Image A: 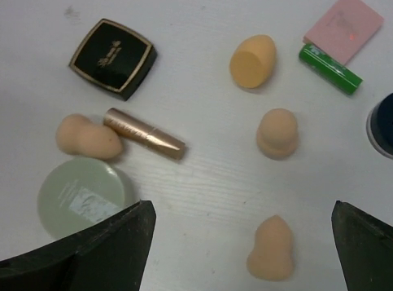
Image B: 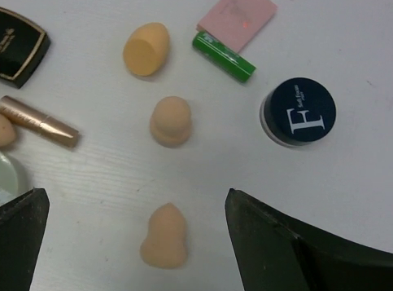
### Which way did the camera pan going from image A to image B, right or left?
Right.

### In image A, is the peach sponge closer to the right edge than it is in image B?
Yes.

